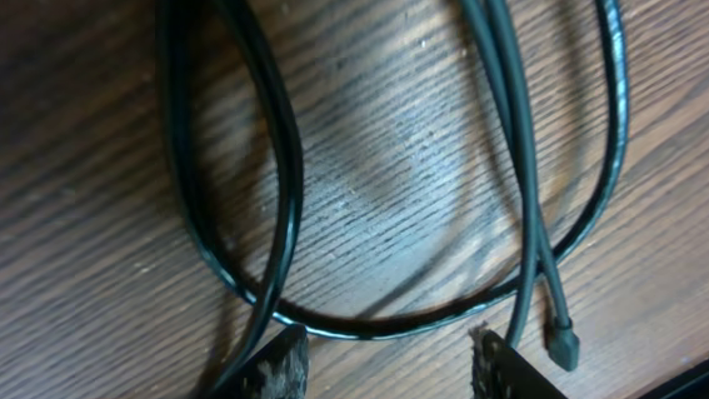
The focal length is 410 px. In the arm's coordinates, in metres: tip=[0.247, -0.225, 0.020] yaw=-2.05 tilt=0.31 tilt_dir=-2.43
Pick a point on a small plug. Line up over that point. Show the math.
Small plug: at (563, 340)
Going straight down, the gripper lands at: (364, 264)
Gap right in the image ≈ 0.082 m
Gap up in the image ≈ -0.058 m
Image right, in the arm's axes = (cos(yaw), sin(yaw)) = (cos(-2.05), sin(-2.05)) = (-0.461, -0.887)
Image up, in the arm's axes = (-sin(yaw), cos(yaw)) = (0.887, -0.461)
Move = gap right × image right + gap up × image up = 0.082 × (-0.461, -0.887) + (-0.058) × (0.887, -0.461) = (-0.089, -0.046) m
New position = tip + move = (0.247, -0.225) + (-0.089, -0.046) = (0.158, -0.271) m
Length of the move = √((-0.089)² + (-0.046)²) = 0.100 m
Lined up already (within 0.02 m)? 0.100 ≥ 0.02, so no
